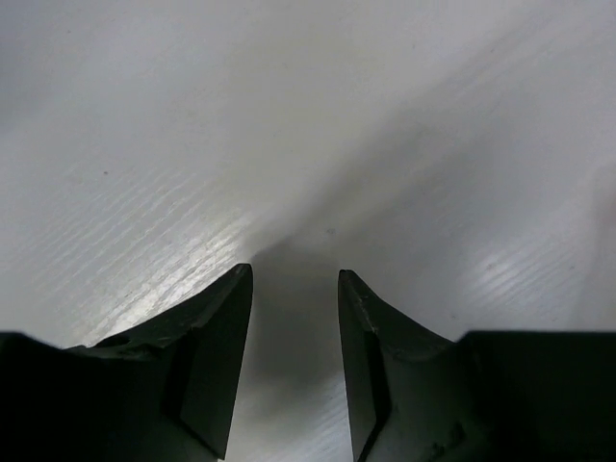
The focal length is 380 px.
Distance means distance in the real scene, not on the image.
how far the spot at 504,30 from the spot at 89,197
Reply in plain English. roughly 7.2 inches
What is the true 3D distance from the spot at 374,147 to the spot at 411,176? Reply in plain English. About 0.7 inches apart.
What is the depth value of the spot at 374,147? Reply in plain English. Close to 6.1 inches.
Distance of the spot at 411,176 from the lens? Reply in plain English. Looks like 6.1 inches.
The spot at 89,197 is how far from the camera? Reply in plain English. The camera is 6.1 inches from the spot at 89,197.
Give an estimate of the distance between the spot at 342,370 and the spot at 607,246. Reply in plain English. Just about 4.8 inches.
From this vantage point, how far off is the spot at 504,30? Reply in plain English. The spot at 504,30 sits about 6.0 inches away.
